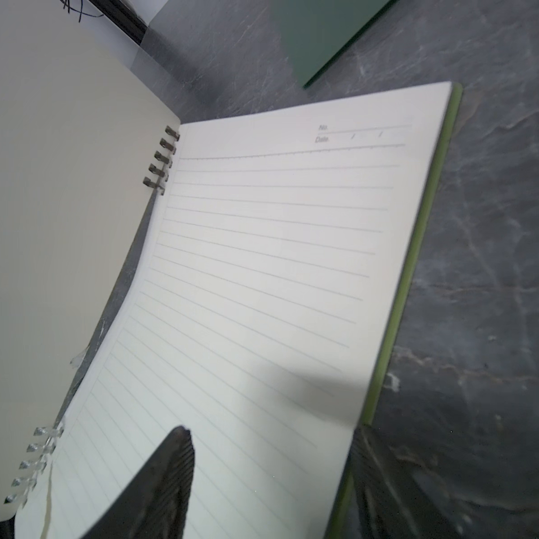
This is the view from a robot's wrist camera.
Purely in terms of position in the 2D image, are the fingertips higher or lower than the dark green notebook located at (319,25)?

The fingertips are lower in the 2D image.

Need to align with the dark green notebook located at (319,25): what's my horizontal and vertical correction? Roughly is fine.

Jog 3 cm to the right and 13 cm up.

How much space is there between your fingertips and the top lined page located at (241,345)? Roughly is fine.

5 cm in a straight line.

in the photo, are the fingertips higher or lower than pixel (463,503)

In the photo, the fingertips appear higher than pixel (463,503).

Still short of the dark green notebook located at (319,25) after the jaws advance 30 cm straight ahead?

no

